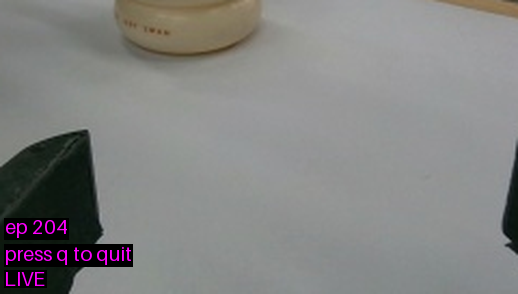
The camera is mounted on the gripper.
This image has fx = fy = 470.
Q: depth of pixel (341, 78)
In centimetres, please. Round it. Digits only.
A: 28
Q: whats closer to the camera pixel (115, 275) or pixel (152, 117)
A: pixel (115, 275)
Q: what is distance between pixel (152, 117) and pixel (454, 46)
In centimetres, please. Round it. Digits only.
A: 21
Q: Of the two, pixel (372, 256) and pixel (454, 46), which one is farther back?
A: pixel (454, 46)
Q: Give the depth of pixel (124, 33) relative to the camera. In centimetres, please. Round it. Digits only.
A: 31
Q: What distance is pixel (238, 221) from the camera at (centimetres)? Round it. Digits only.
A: 19
